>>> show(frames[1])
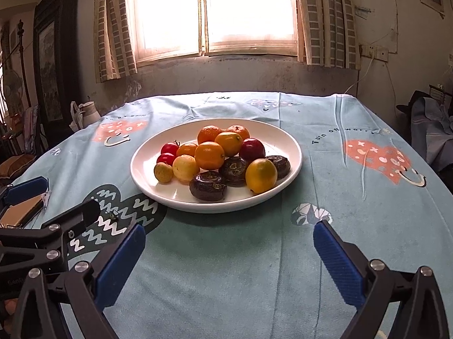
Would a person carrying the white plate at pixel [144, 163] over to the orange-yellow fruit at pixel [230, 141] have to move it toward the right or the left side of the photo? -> Right
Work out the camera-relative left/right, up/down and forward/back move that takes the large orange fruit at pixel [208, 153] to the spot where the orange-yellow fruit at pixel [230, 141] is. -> 28mm right, then 17mm up, then 17mm forward
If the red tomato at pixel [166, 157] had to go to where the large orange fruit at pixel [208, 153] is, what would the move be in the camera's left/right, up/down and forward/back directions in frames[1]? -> 67mm right, then 4mm up, then 31mm back
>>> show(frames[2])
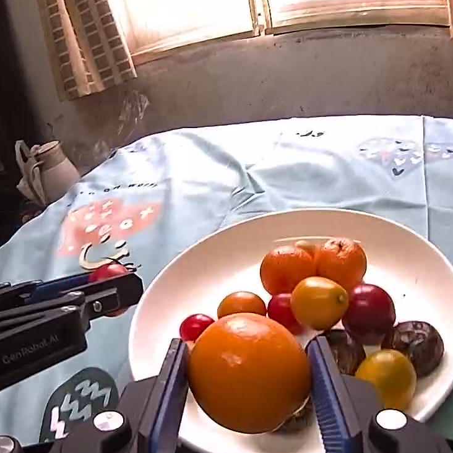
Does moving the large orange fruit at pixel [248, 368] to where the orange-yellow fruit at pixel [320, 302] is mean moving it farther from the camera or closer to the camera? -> Farther
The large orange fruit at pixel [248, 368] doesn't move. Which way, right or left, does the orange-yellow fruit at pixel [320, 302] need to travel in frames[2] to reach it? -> Left
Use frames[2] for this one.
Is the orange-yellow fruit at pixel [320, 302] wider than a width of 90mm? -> Nope
